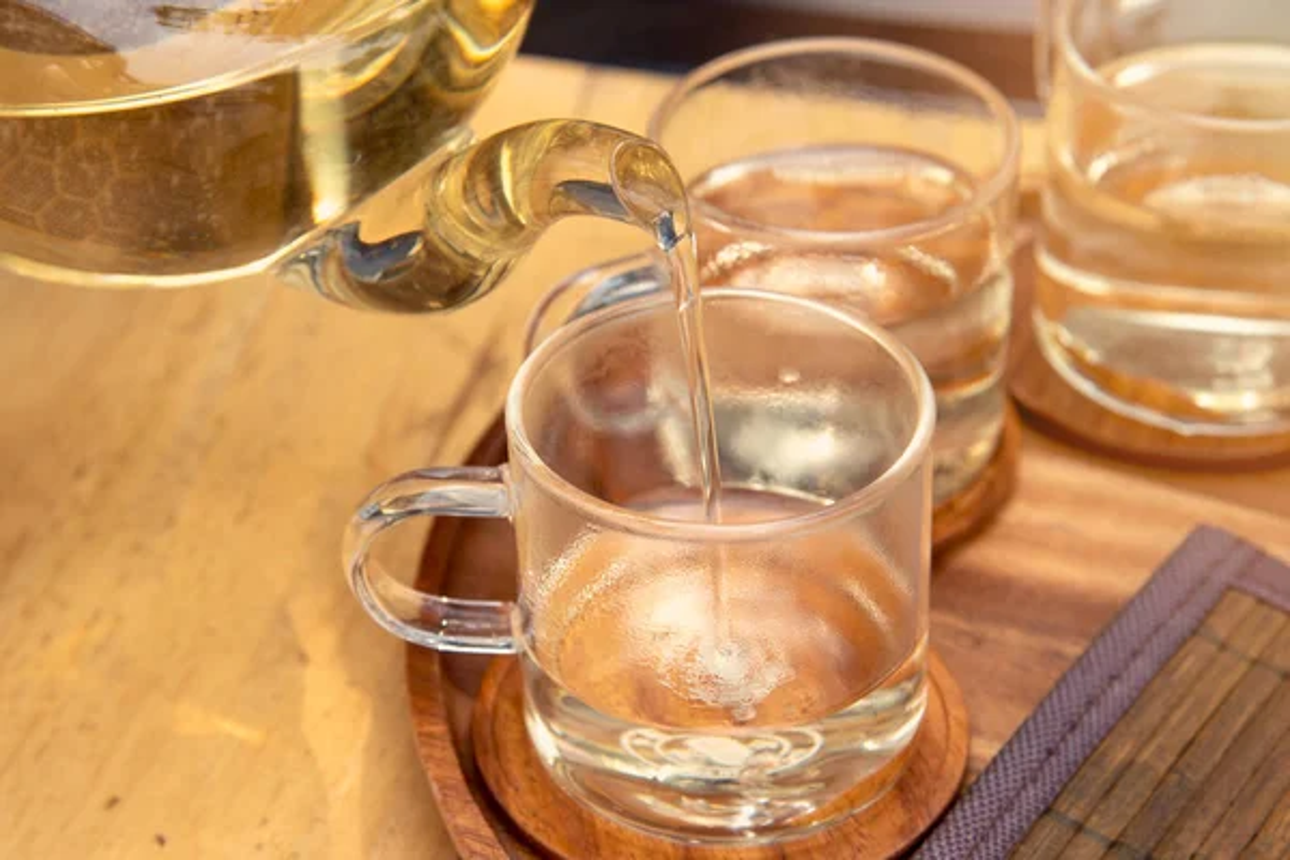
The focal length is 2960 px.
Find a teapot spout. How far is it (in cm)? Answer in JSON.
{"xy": [495, 216], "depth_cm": 49.7}
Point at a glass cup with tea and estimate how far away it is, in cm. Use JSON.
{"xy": [684, 592], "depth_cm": 47.5}
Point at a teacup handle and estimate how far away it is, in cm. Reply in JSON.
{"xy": [409, 600], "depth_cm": 50.3}
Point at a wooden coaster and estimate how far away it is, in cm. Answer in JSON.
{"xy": [981, 491], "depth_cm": 56.5}
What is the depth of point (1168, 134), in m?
0.563
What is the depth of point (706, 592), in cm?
47.3
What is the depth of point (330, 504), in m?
0.578
